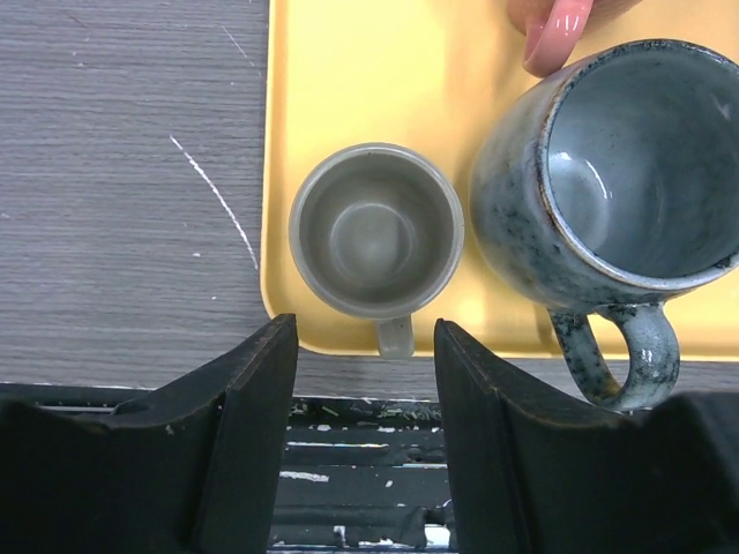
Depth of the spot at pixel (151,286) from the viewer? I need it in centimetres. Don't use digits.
Twenty-two centimetres.
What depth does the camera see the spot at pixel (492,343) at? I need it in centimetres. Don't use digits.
Twenty-two centimetres.
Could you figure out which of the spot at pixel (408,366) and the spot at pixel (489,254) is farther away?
The spot at pixel (408,366).
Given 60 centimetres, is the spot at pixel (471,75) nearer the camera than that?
Yes.
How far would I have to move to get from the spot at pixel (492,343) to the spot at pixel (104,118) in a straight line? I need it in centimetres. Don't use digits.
Twenty-two centimetres.
